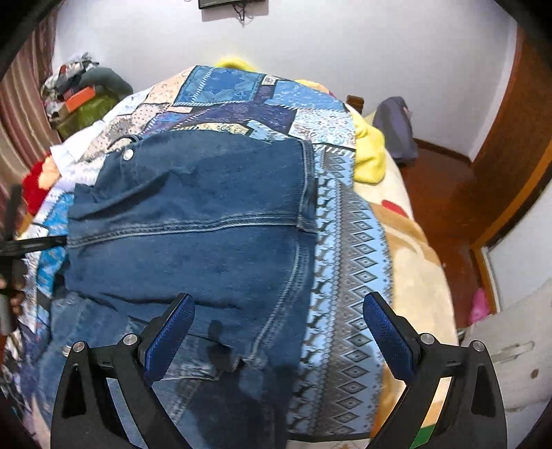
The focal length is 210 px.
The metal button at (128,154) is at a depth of 23 centimetres.
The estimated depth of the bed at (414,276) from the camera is 19 centimetres.
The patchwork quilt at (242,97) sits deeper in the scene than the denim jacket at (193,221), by 32 centimetres.
